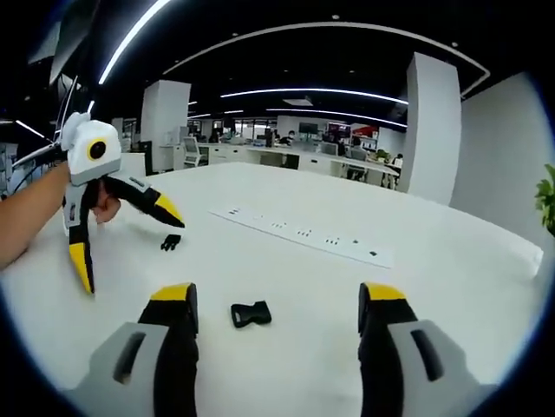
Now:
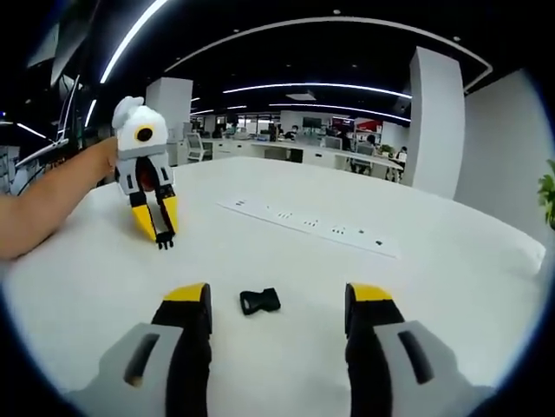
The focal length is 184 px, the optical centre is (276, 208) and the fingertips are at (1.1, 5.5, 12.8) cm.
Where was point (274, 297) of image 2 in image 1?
[266, 310]
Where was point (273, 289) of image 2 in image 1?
[264, 302]
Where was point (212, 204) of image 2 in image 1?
[205, 212]
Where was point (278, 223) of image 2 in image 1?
[272, 233]
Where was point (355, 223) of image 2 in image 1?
[349, 233]
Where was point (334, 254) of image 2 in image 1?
[327, 265]
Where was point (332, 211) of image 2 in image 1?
[325, 220]
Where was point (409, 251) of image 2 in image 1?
[404, 261]
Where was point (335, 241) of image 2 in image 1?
[328, 251]
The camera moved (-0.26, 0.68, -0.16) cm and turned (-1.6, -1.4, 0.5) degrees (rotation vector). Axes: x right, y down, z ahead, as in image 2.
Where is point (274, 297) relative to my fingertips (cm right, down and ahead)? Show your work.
In image 1: (266, 310)
Lens distortion: too large to triangulate
Depth by eye ≈ 12.9 cm
Right of the camera ≈ -0.1 cm
Down from the camera ≈ 6.8 cm
From the fingertips = (right, down, depth) − fingertips = (-0.1, 6.8, 12.9) − (1.1, 5.5, 12.8) = (-1.2, 1.3, 0.1) cm
If I closed now, would that point be between the fingertips? maybe
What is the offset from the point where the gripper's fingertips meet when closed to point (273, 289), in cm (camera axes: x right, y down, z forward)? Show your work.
In image 1: (264, 302)
Lens distortion: small
Corrected for the turn = (264, 302) rotated by (1.6, 1.4, -0.5) degrees = (269, 296)
Shift in y = 296 − 289 = 7 px, too small to triangulate
Depth by eye ≈ 13.6 cm
Right of the camera ≈ -0.2 cm
Down from the camera ≈ 6.4 cm
From the fingertips = (right, down, depth) − fingertips = (-0.2, 6.4, 13.6) − (1.1, 5.5, 12.8) = (-1.3, 0.9, 0.8) cm
If I closed now, would that point be between the fingertips? maybe
